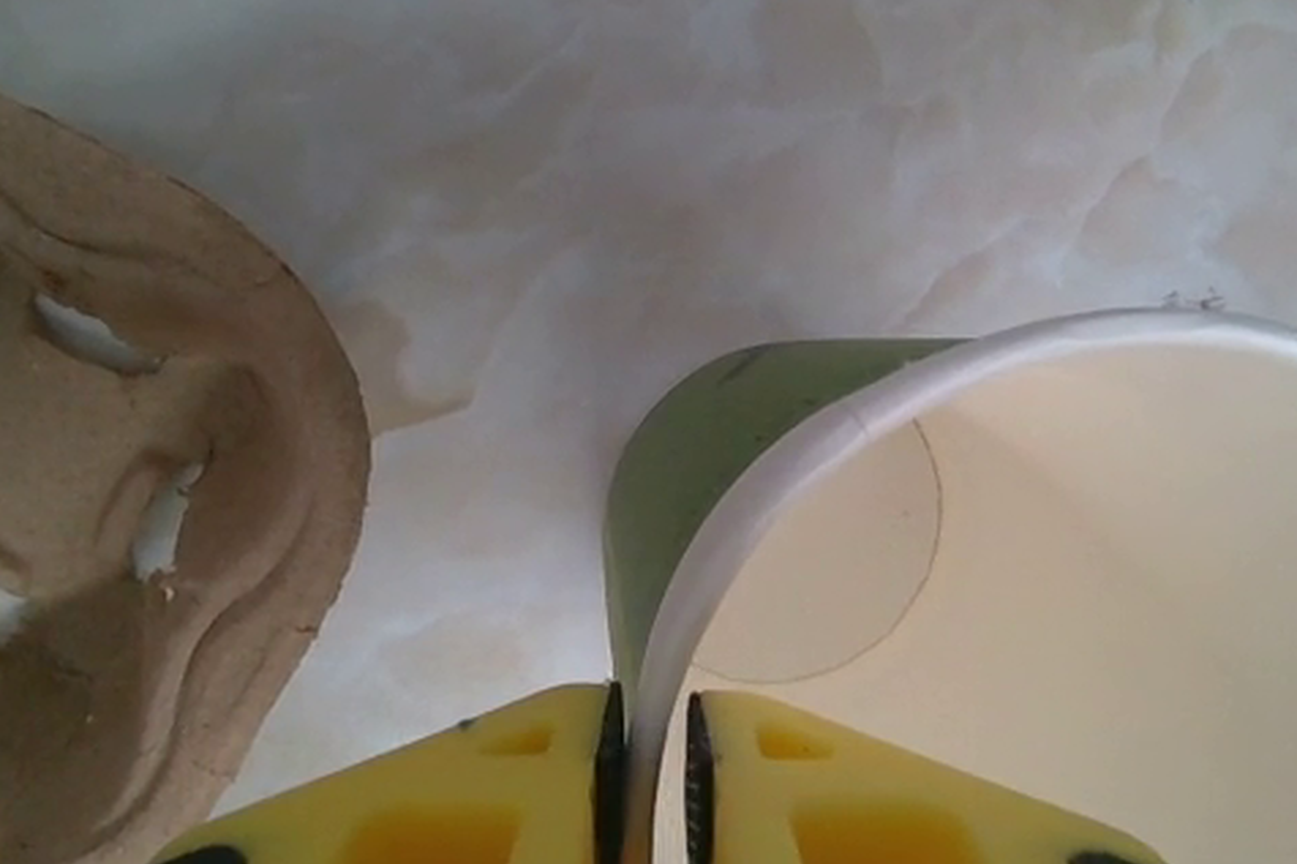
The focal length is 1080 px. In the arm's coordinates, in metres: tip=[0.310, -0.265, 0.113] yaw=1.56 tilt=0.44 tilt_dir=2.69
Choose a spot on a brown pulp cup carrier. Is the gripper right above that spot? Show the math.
Brown pulp cup carrier: pixel (17, 508)
Going straight down, the gripper lands at: (658, 740)
Gap right in the image: about -0.087 m
Gap up in the image: about 0.003 m
Image right, in the arm's axes = (cos(yaw), sin(yaw)) = (cos(1.56), sin(1.56)) = (0.011, 1.000)
Image up, in the arm's axes = (-sin(yaw), cos(yaw)) = (-1.000, 0.011)
Move = gap right * image right + gap up * image up = -0.087 * (0.011, 1.000) + 0.003 * (-1.000, 0.011) = (-0.004, -0.087) m
Target = tip + move = (0.310, -0.265) + (-0.004, -0.087) = (0.306, -0.352) m
Length of the move = sqrt((-0.004)^2 + (-0.087)^2) = 0.087 m
Lined up (within 0.02 m)? 0.087 >= 0.02, so no
